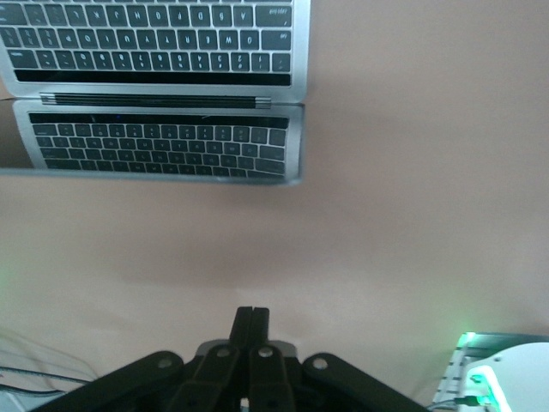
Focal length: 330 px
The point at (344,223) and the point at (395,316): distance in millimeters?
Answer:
179 mm
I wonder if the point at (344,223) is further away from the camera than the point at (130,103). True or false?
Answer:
true
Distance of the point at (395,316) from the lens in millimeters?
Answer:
471 mm
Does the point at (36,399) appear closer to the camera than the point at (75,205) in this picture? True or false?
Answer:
false
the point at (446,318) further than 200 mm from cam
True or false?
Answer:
true
